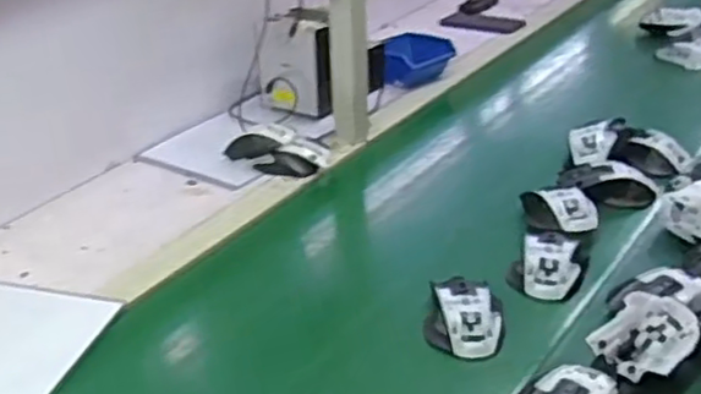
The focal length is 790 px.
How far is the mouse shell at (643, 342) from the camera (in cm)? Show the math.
Edge pixels: (680, 301), (614, 373)
Physical size ≈ 9.1 cm
Size in pixels = √((680 − 614)² + (373 − 301)²) = 98 px
Depth = focal length × physical size / size in pixels = 790 × 9.1 / 98 = 73.4 cm
